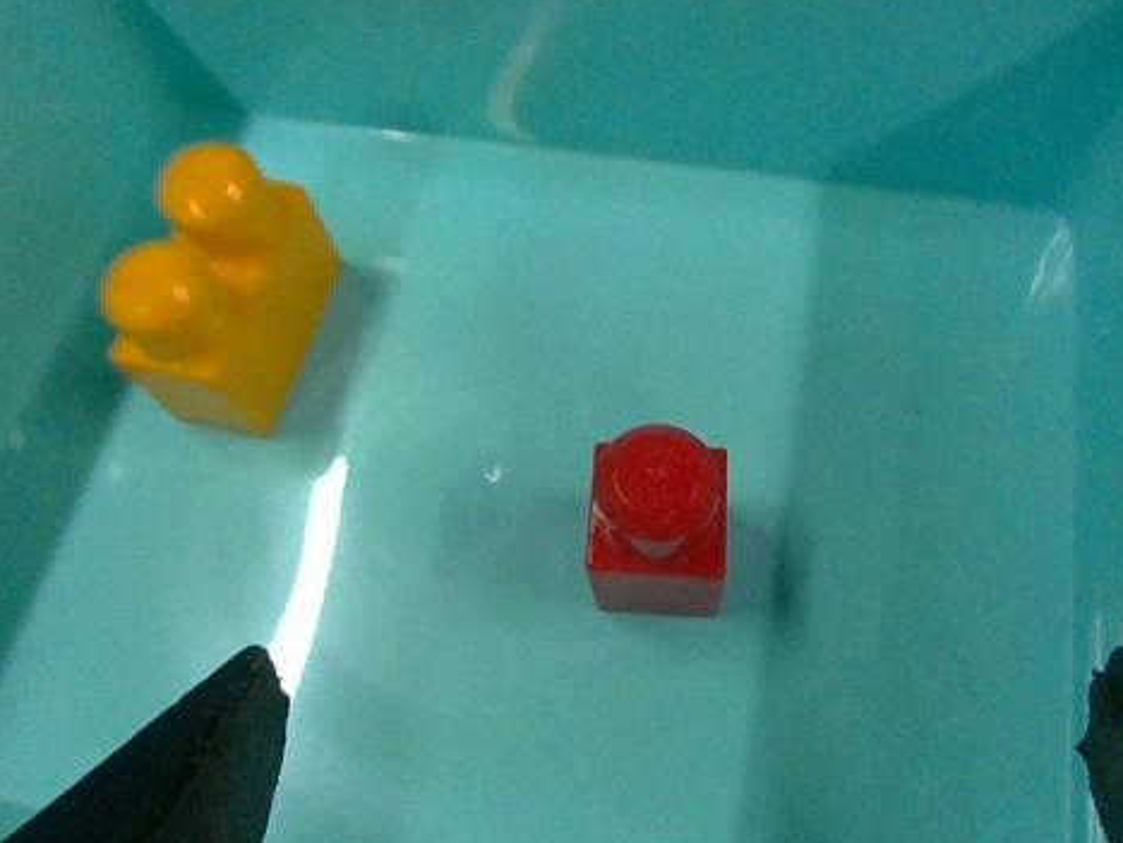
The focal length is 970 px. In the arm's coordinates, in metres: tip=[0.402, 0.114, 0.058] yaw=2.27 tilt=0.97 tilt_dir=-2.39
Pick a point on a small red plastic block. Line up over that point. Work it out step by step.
Small red plastic block: at (656, 553)
Spot straight below the gripper: (677, 784)
Gap right in the image ≈ -0.003 m
Gap up in the image ≈ 0.044 m
Image right, in the arm's axes = (cos(yaw), sin(yaw)) = (cos(2.27), sin(2.27)) = (-0.644, 0.765)
Image up, in the arm's axes = (-sin(yaw), cos(yaw)) = (-0.765, -0.644)
Move = gap right × image right + gap up × image up = -0.003 × (-0.644, 0.765) + 0.044 × (-0.765, -0.644) = (-0.032, -0.031) m
Target = tip + move = (0.402, 0.114) + (-0.032, -0.031) = (0.370, 0.083) m
Length of the move = √((-0.032)² + (-0.031)²) = 0.045 m
Already lined up (within 0.02 m)? 0.045 ≥ 0.02, so no
